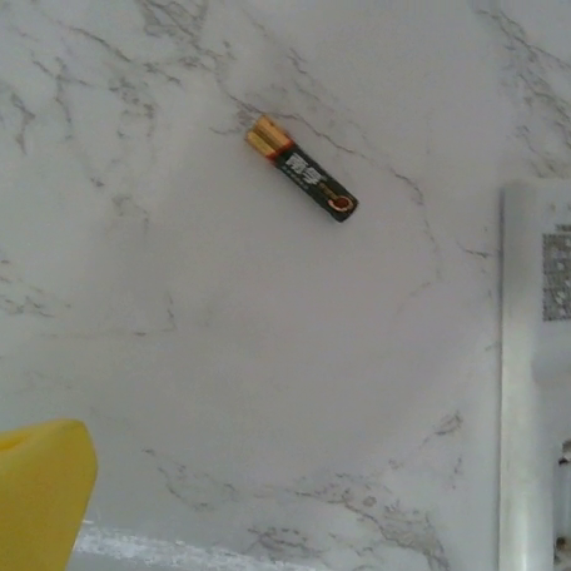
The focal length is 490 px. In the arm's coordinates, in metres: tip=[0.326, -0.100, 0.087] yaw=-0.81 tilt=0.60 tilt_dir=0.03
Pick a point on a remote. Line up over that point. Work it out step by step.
Remote: at (555, 314)
Where the gripper would land: (244, 368)
Offset right in the image ~ 0.119 m
Offset up in the image ~ 0.016 m
Image right, in the arm's axes = (cos(yaw), sin(yaw)) = (cos(-0.81), sin(-0.81)) = (0.689, -0.724)
Image up, in the arm's axes = (-sin(yaw), cos(yaw)) = (0.724, 0.689)
Move = offset right * image right + offset up * image up = 0.119 * (0.689, -0.724) + 0.016 * (0.724, 0.689) = (0.094, -0.075) m
New position = tip + move = (0.326, -0.100) + (0.094, -0.075) = (0.420, -0.175) m
Length of the move = sqrt(0.094**2 + (-0.075)**2) = 0.120 m
Lined up before moving (within 0.02 m)? 0.120 >= 0.02, so no
